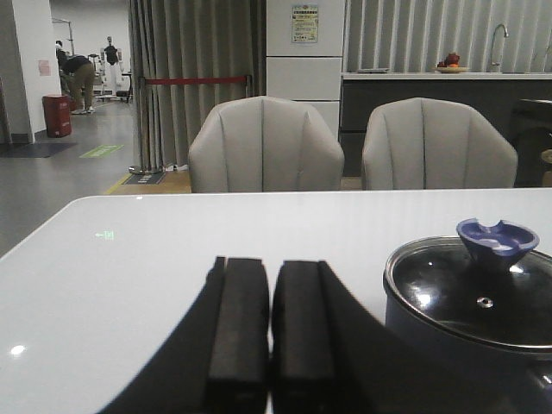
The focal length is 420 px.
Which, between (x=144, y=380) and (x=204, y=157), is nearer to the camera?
(x=144, y=380)

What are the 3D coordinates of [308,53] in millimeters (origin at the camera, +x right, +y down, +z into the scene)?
(207, -876, 2774)

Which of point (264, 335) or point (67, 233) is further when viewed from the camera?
point (67, 233)

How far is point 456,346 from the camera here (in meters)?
0.305

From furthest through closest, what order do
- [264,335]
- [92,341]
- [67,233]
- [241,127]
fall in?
[241,127], [67,233], [92,341], [264,335]

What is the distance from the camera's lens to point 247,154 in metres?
1.292

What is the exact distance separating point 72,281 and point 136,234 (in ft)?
0.512

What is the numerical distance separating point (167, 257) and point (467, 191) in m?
0.662

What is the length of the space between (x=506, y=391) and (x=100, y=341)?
360 mm

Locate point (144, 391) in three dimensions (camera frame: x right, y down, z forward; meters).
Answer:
(-0.019, 0.029, 0.062)

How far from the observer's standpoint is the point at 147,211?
2.578 feet

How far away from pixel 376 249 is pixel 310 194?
29.2cm

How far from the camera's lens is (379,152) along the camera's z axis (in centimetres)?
124.7

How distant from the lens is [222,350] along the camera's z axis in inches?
3.00

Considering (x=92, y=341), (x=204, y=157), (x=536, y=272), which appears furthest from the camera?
(x=204, y=157)

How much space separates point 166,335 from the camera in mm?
436

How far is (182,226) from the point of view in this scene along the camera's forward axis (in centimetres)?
72.1

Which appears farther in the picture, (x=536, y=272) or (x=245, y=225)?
(x=245, y=225)

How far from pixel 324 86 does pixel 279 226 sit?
2.207 metres

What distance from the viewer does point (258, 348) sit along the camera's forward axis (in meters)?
0.080

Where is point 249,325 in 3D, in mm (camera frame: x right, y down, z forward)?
(-5, 28, 86)

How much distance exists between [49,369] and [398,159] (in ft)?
3.649

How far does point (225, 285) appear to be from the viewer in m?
0.101
